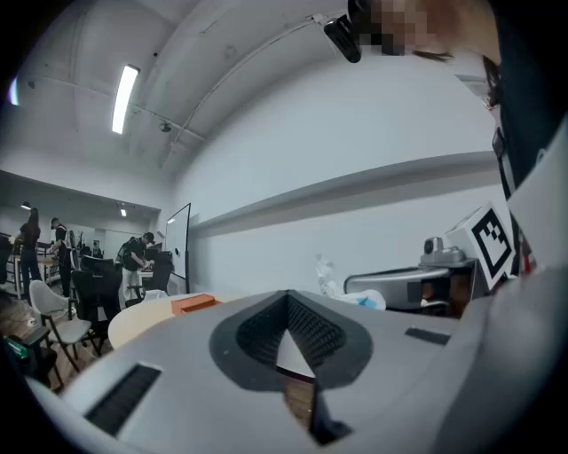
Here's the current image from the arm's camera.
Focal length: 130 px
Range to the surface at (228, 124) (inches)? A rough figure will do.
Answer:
The depth is 61 inches.
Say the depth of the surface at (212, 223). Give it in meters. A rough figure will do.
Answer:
That's 1.48 meters.
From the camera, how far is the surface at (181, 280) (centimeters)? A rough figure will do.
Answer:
Somewhere near 201 centimeters.
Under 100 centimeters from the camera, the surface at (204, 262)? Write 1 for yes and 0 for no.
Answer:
0
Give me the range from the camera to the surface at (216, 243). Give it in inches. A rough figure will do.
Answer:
Maybe 58 inches.
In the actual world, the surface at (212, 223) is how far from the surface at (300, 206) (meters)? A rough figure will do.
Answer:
roughly 1.11 meters
